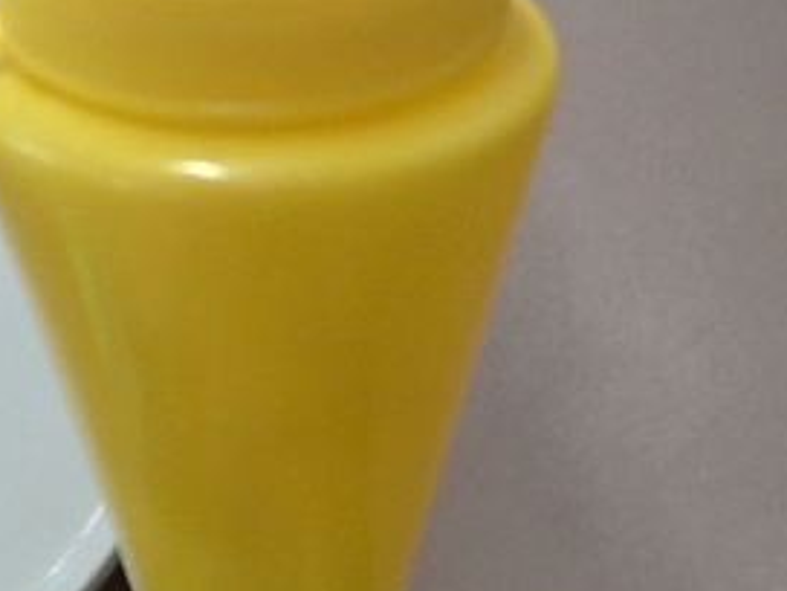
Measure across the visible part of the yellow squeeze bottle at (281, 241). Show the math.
Actual size ~ 3.6 cm
Endpoints: (45, 321), (530, 157)
Apparent size = sqrt((530 - 45)**2 + (321 - 157)**2) = 512 px
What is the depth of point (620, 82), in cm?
30.9
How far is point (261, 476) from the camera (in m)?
0.078
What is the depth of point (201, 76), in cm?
6.8
